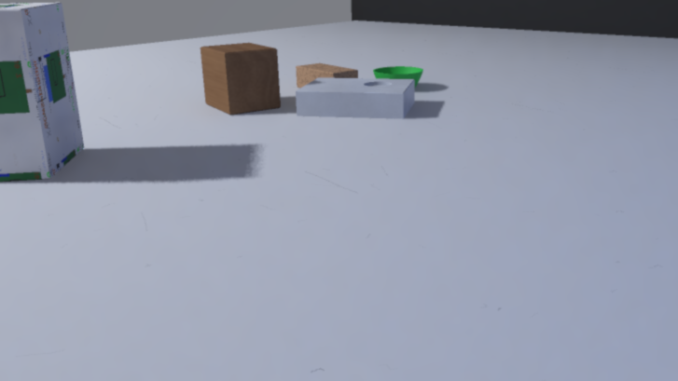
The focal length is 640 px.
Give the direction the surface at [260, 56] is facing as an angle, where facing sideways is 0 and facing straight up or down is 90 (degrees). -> 1°
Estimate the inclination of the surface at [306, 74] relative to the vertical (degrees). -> 1°
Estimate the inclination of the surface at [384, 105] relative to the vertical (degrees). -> 0°
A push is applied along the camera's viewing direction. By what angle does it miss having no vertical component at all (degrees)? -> 20°
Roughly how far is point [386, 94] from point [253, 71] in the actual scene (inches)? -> 4.8in
